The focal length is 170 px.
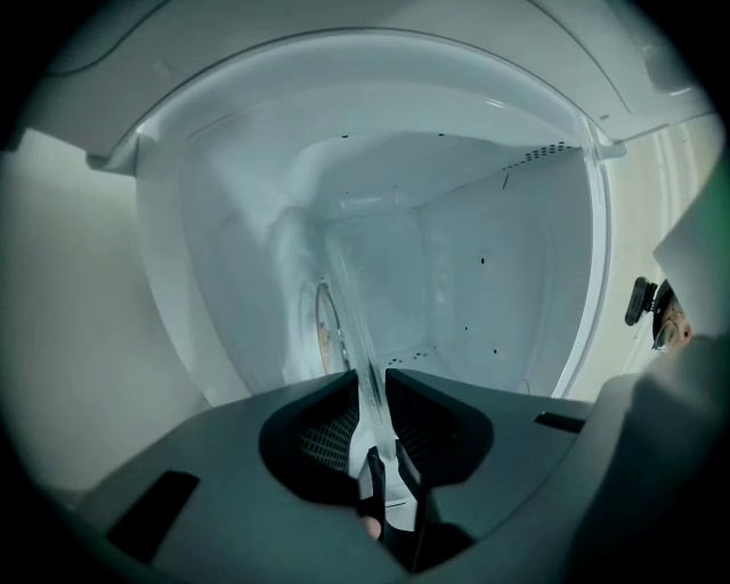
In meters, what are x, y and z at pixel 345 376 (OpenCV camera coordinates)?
(-0.013, 0.048, 0.088)

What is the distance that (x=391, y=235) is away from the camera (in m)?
0.27

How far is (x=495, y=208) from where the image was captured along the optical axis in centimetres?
12.8

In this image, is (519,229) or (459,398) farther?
(519,229)

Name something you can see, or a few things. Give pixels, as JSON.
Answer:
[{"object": "clear glass turntable plate", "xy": [349, 307]}]

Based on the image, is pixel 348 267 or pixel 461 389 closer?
pixel 461 389

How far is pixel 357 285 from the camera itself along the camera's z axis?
0.28 metres

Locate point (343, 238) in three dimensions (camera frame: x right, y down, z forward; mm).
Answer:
(-39, -80, 265)

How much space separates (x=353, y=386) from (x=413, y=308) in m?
0.23

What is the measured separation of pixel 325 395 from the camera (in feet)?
0.23

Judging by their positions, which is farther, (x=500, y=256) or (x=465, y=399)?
(x=500, y=256)

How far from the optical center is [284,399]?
0.205ft

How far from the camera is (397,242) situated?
0.28 meters

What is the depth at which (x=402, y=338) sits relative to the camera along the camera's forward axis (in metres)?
0.32

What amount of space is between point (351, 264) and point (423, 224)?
0.441 feet

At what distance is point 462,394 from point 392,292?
0.24 meters

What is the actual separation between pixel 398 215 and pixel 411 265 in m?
0.09

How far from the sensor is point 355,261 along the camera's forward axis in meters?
0.28
